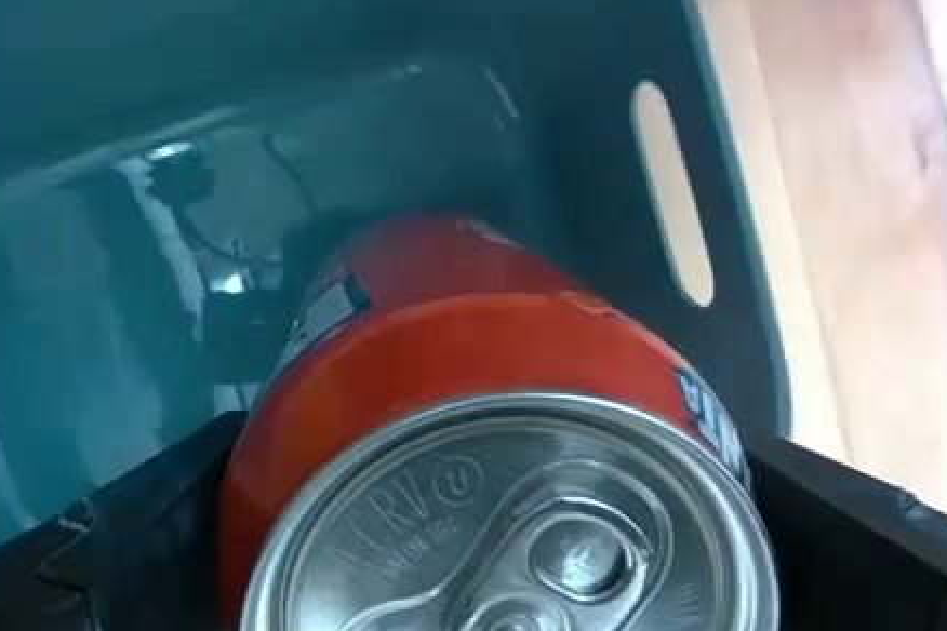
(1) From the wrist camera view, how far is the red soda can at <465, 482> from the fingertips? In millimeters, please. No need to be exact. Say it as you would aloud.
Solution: Forty-six millimetres
